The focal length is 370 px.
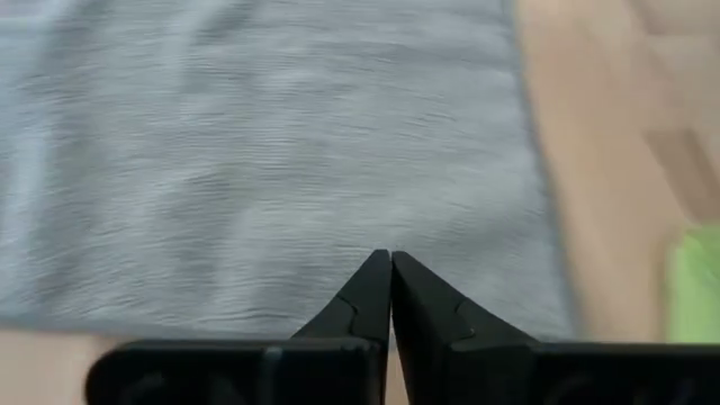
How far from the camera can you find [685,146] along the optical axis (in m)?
0.191

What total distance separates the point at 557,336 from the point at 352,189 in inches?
4.15

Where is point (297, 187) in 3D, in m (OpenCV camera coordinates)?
(-0.030, -0.009, 0.167)

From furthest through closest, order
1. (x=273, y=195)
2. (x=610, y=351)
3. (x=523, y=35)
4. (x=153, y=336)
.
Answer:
(x=523, y=35), (x=273, y=195), (x=153, y=336), (x=610, y=351)

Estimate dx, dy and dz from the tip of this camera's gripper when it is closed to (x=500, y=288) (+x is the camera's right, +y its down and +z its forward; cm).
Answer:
(4.8, 1.6, 4.3)

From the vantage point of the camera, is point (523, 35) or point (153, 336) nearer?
point (153, 336)

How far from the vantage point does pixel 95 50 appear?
195mm

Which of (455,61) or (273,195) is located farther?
(455,61)

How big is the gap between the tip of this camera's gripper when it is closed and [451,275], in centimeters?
5.3

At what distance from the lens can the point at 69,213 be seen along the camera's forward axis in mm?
155

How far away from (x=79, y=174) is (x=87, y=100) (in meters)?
0.044

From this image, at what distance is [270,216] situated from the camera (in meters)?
0.160

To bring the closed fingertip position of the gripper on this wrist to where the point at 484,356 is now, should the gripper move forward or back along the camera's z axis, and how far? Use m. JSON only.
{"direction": "back", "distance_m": 0.063}

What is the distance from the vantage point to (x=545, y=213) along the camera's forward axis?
0.169 meters

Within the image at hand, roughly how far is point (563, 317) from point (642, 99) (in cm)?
14.2

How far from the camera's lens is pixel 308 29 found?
0.694ft

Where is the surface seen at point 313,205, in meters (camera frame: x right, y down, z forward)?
(-0.022, 0.000, 0.164)

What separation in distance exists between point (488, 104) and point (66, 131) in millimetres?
212

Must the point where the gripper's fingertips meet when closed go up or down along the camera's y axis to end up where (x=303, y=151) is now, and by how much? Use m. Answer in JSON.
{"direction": "up", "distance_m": 0.045}

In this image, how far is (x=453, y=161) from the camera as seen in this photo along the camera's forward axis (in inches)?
7.03

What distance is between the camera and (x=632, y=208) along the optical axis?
0.568ft

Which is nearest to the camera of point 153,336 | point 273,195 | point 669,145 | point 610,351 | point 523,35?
point 610,351

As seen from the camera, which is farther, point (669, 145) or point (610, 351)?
point (669, 145)

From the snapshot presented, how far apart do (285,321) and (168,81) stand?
13.9cm

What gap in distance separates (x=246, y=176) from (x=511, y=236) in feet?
0.405

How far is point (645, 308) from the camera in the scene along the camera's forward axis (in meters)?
0.153

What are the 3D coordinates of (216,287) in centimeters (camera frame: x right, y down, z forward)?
(-5.9, 3.3, 14.6)
